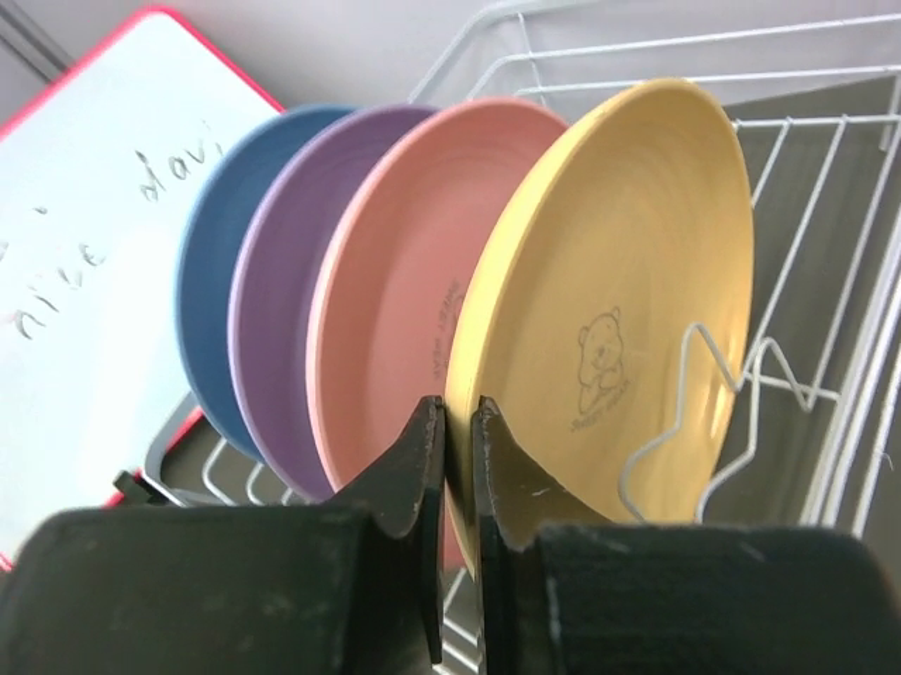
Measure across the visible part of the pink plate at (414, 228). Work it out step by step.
Actual size ≈ 13.3 cm
Edge pixels: (321, 457), (488, 98)
Size in the image = √((488 - 321)² + (457 - 98)²) = 396 px
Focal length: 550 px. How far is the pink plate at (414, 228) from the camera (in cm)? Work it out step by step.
Distance from the camera = focal length × actual size / size in the image = 550 × 13.3 / 396 = 18.5 cm
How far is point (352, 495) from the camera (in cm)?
8.2
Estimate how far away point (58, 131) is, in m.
0.47
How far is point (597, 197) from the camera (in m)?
0.17
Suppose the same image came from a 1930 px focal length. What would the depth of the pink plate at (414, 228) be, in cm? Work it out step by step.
Distance from the camera = focal length × actual size / size in the image = 1930 × 13.3 / 396 = 64.8 cm
